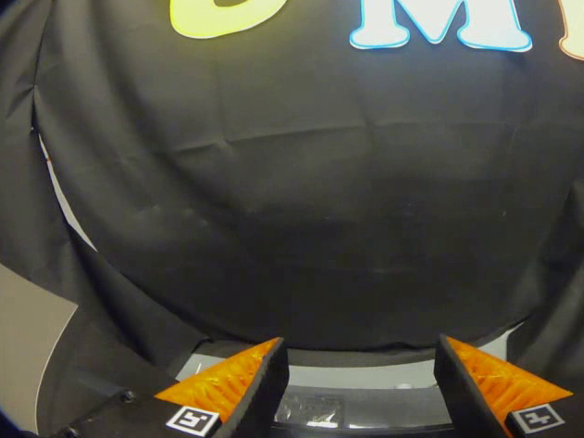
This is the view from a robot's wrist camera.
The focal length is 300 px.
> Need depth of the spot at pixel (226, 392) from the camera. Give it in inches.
3.8 inches
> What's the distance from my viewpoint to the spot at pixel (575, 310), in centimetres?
57.3 centimetres
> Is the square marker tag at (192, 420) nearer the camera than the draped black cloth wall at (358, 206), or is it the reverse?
The square marker tag
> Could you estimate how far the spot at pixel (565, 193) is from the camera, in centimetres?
54.2 centimetres
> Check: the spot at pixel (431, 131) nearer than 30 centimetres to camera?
Nope
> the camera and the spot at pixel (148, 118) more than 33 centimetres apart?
Yep
